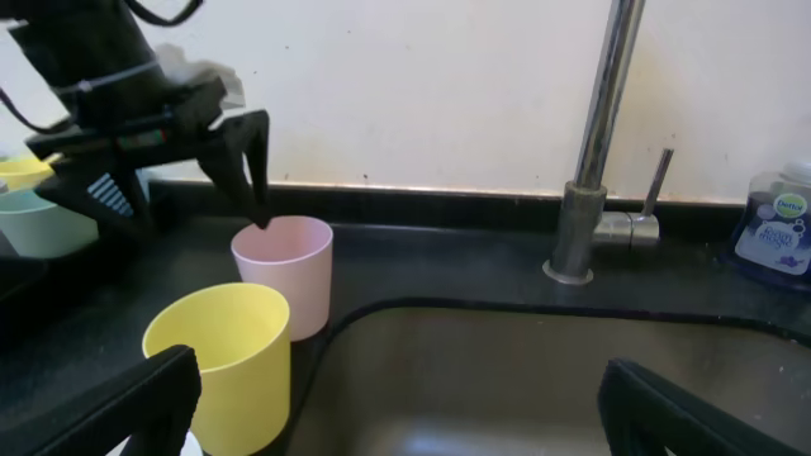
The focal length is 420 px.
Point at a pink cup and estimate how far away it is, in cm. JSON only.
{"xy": [285, 274], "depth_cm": 29.5}
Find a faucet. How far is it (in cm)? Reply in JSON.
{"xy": [596, 165], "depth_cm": 37.1}
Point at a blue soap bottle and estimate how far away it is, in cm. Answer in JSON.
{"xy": [774, 228], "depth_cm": 40.5}
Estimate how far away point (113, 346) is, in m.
0.327
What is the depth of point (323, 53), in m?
0.445
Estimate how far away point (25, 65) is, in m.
0.479
